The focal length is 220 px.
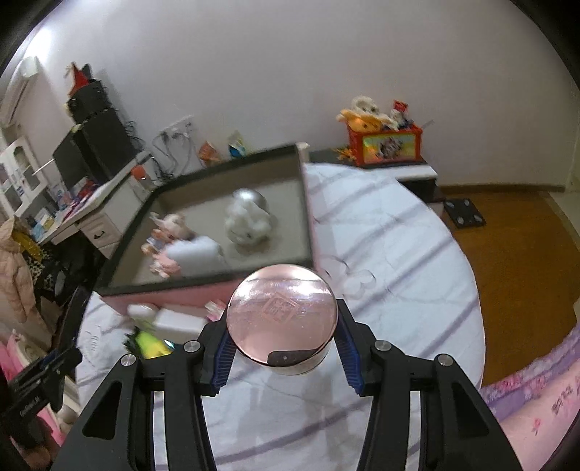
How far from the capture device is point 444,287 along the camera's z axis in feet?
0.548

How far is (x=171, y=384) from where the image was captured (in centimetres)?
5.4

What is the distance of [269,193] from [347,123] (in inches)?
30.76

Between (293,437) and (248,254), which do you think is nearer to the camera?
(293,437)

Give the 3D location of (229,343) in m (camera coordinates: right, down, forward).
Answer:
(-0.024, 0.041, 0.088)

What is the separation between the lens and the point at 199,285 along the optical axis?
0.182 meters

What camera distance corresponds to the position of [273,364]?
7.5cm

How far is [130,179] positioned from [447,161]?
184.7 cm

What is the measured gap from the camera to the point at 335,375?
0.487ft

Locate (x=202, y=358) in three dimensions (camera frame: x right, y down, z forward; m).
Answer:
(-0.031, 0.041, 0.073)

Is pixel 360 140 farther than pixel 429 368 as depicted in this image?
Yes

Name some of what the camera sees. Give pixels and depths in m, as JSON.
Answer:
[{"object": "white earbud case", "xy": [143, 311], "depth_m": 0.196}, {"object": "round rose-gold compact", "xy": [283, 315], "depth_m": 0.086}, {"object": "toy crate", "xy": [384, 145], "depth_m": 0.824}, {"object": "small doll", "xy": [165, 231], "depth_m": 0.272}]

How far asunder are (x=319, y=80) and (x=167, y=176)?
103.1 cm

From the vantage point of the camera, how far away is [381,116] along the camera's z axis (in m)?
0.718

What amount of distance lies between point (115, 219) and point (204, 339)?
3.667ft

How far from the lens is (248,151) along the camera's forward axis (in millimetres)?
1132

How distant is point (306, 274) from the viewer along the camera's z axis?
0.098 metres

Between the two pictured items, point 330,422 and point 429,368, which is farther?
point 330,422
